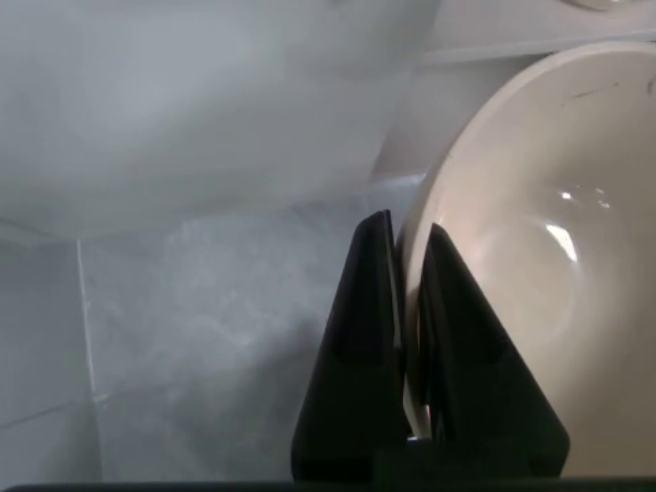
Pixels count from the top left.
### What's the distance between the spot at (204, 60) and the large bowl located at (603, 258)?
Roughly 23.9 centimetres.

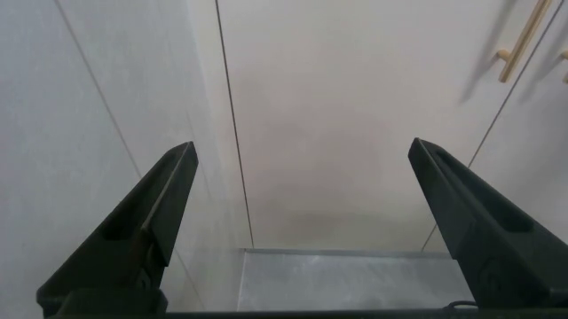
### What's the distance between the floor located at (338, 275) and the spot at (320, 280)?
Roughly 4.9 centimetres.

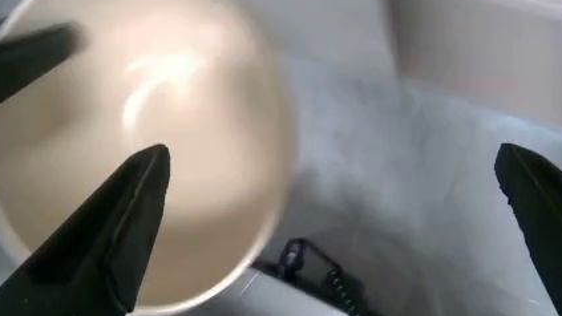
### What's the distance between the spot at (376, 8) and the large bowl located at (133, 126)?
Roughly 26.0 centimetres.

